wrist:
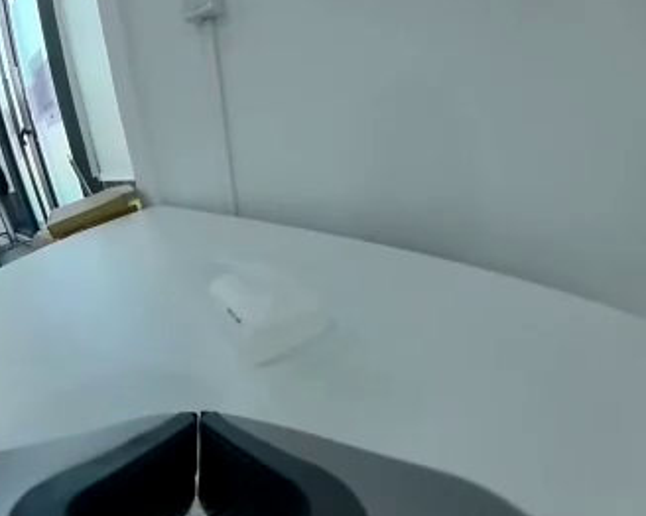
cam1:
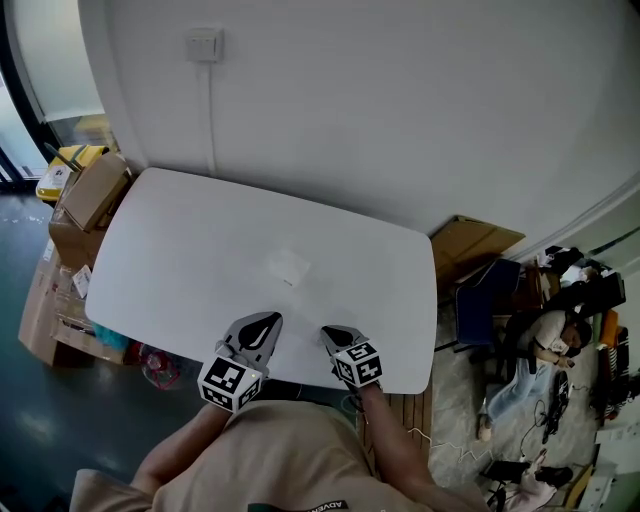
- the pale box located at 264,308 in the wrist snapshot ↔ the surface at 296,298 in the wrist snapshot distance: 41 millimetres
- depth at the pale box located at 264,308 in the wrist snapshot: 269 millimetres
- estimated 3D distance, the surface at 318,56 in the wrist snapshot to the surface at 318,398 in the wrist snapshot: 536 millimetres
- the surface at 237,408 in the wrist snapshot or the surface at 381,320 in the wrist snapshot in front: the surface at 237,408 in the wrist snapshot
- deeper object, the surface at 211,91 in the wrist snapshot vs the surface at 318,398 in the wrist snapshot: the surface at 211,91 in the wrist snapshot
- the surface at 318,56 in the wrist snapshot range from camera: 493 millimetres
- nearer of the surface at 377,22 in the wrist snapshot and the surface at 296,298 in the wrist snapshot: the surface at 296,298 in the wrist snapshot
